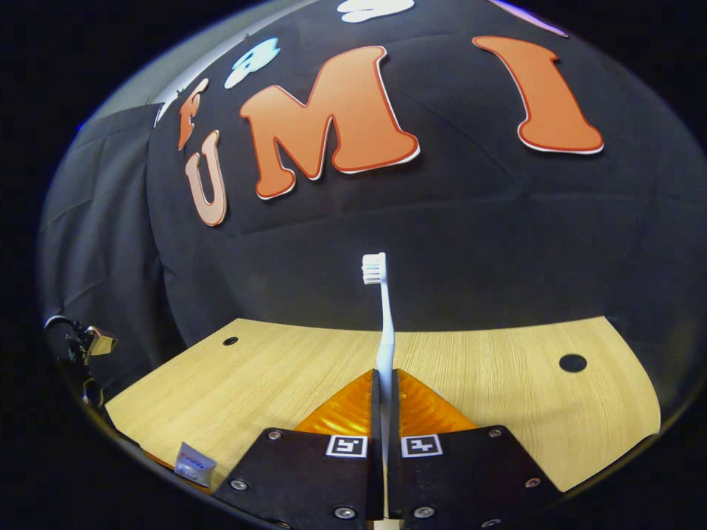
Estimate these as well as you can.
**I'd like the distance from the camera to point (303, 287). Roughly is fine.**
56 centimeters

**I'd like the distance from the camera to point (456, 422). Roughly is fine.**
7 centimeters

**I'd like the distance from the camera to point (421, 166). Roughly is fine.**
32 centimeters

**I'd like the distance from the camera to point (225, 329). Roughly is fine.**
73 centimeters

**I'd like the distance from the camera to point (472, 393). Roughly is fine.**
26 centimeters

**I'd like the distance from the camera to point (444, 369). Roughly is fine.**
34 centimeters

